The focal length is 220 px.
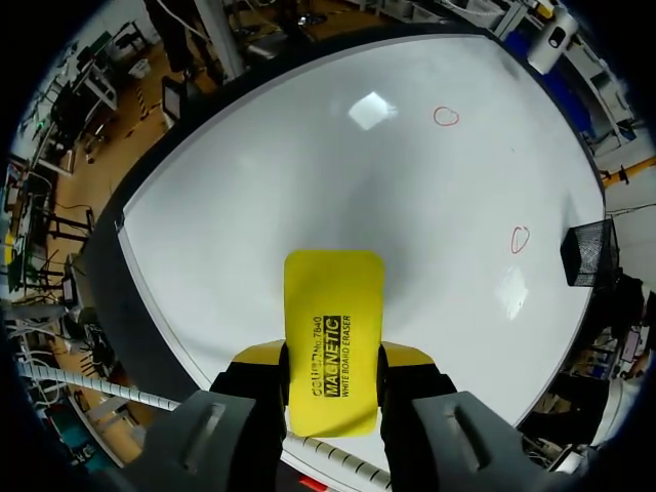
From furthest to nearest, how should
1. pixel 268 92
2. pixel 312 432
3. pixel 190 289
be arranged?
1. pixel 268 92
2. pixel 190 289
3. pixel 312 432

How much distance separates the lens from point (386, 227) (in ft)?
0.559

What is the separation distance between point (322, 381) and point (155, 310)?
0.186m

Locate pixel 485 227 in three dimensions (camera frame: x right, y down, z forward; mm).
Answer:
(150, -23, 175)

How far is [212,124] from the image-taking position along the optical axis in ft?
0.575

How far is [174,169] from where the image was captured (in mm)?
169

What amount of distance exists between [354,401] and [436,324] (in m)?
0.112

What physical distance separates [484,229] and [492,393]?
0.633ft

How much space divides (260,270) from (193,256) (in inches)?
2.65

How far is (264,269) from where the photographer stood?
0.538 feet

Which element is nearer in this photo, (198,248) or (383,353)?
(383,353)

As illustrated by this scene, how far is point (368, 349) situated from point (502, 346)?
19.4cm

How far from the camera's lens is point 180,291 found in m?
0.159

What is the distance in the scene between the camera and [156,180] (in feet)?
0.549

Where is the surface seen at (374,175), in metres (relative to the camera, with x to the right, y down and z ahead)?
(0.035, -0.064, 0.174)

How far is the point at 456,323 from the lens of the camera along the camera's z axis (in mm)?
165

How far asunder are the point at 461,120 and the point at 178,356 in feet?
1.302

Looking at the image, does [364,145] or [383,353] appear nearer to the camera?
[383,353]

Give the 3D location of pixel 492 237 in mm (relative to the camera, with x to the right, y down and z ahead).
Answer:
(159, -14, 174)

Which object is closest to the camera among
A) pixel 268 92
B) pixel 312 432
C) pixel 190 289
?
pixel 312 432

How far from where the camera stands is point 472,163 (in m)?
0.181

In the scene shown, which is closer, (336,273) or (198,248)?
(336,273)

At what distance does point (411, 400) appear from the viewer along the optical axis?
0.184 ft
